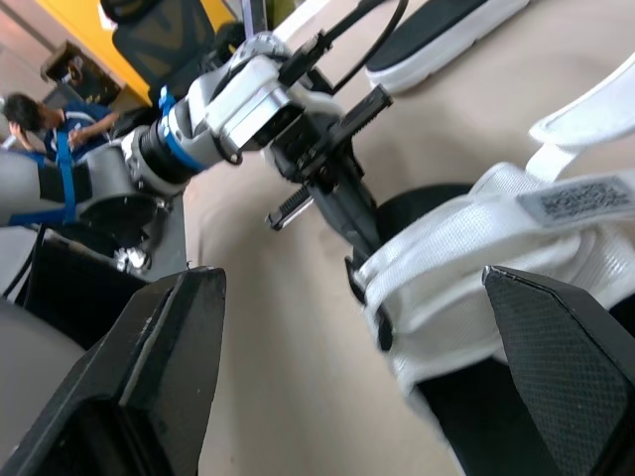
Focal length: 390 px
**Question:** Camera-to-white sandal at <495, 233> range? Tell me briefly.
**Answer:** Maybe 13.8cm.

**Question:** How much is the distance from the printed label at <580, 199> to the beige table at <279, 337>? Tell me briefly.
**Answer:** roughly 19.8cm

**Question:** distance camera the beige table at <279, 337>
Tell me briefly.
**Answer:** Somewhere near 27.0cm.

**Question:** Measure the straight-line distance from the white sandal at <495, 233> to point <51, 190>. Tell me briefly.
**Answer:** Best guess: 33.4cm.

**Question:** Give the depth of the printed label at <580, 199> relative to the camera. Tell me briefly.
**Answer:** About 14.0cm.

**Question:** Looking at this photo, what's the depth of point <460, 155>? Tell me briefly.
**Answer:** Depth: 27.1cm.

